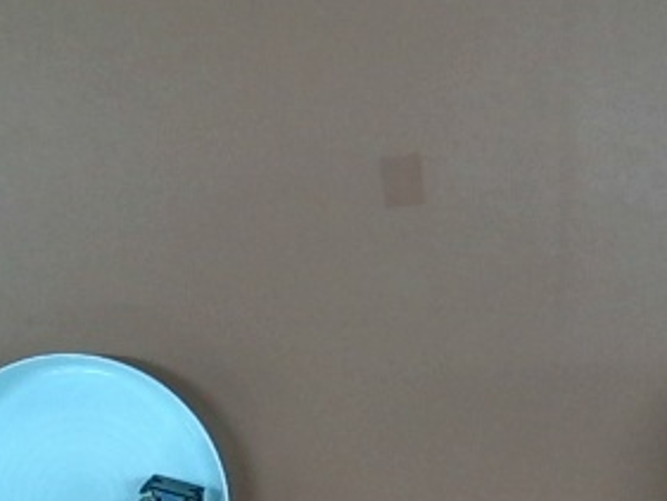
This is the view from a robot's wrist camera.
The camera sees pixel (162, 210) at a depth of 551 millimeters.
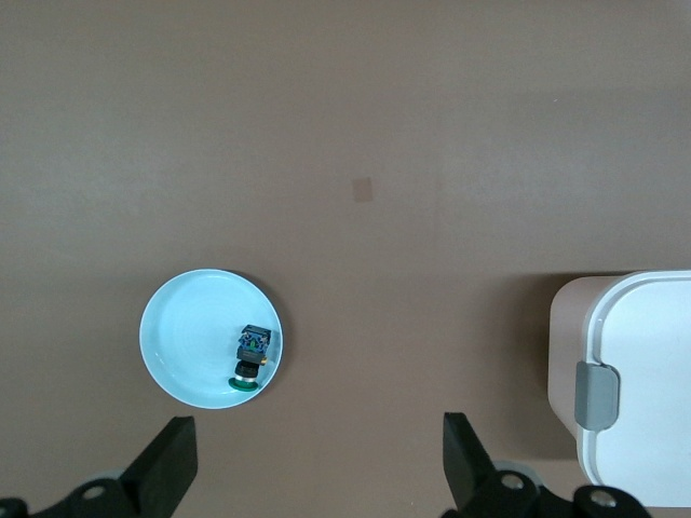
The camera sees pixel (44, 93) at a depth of 524 millimeters.
